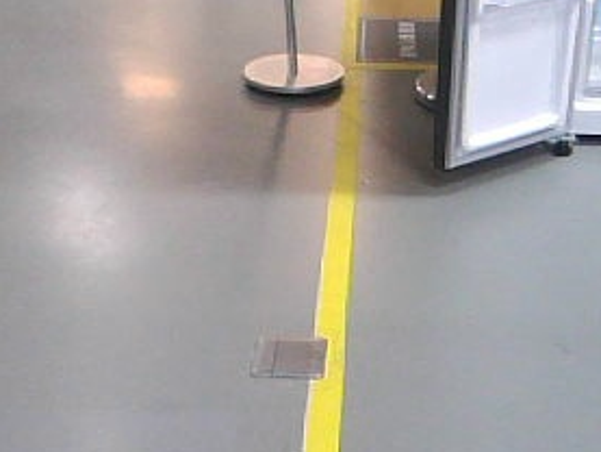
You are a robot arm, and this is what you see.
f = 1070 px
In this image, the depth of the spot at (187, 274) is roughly 78 inches.
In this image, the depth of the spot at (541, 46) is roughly 89 inches.
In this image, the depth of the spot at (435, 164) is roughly 90 inches.
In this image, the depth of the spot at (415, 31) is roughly 129 inches.
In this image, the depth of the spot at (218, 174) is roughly 93 inches.
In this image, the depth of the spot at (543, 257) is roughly 79 inches.
